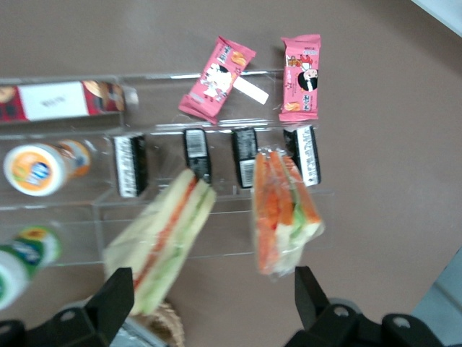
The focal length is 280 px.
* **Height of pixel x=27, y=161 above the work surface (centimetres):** 17
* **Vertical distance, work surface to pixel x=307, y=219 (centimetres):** 26
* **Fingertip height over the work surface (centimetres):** 33
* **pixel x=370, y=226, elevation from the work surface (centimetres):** 0
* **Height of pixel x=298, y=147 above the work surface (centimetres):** 14
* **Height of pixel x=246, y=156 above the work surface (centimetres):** 14
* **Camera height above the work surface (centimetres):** 47
